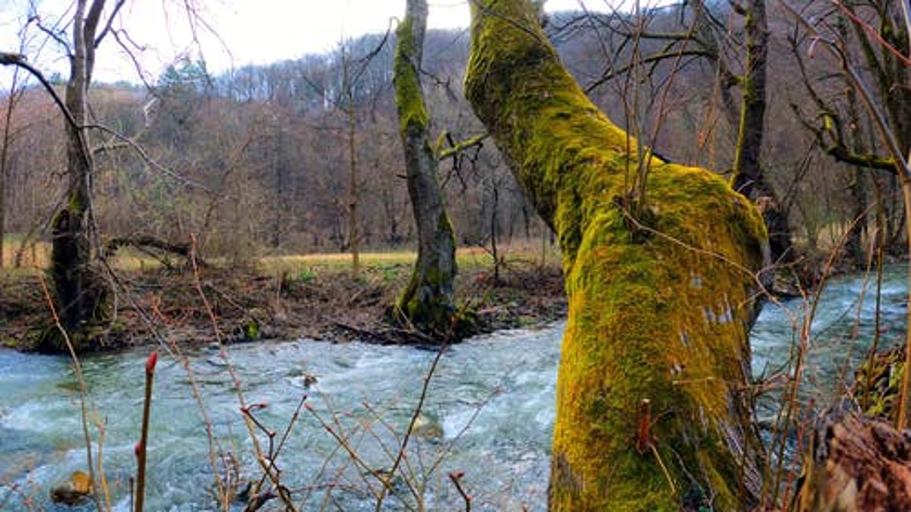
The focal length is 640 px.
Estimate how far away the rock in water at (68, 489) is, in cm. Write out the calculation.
Endpoints: (54, 502), (89, 474)
Actual span ≈ 30.7 cm
Span in pixels = √((89 − 54)² + (502 − 474)²) = 45 px
Depth = focal length × actual span ÷ span in pixels = 640 × 30.7 ÷ 45 = 436.6 cm
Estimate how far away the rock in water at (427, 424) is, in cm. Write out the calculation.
Endpoints: (412, 431), (443, 430)
Actual span ≈ 28.2 cm
Span in pixels = √((443 − 412)² + (431 − 430)²) = 31 px
Depth = focal length × actual span ÷ span in pixels = 640 × 28.2 ÷ 31 = 582.2 cm
